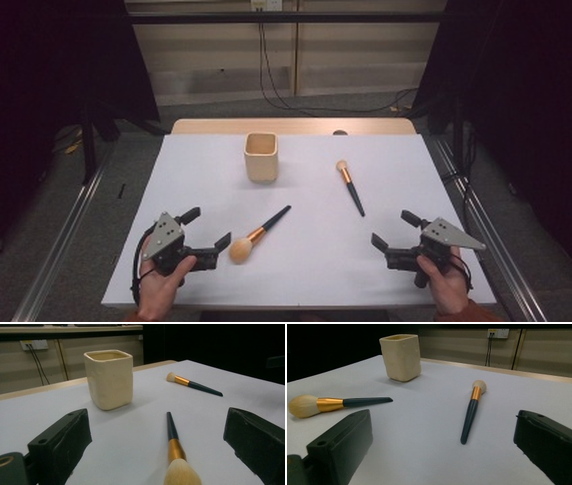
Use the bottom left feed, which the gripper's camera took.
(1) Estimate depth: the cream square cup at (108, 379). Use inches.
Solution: 10.8 inches
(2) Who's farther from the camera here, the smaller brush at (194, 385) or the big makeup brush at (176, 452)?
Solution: The smaller brush
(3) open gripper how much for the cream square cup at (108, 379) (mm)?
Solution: 92 millimeters
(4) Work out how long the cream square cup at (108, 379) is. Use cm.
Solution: 13.3 centimeters
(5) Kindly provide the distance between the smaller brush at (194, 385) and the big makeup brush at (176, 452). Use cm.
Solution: 27.9 centimeters
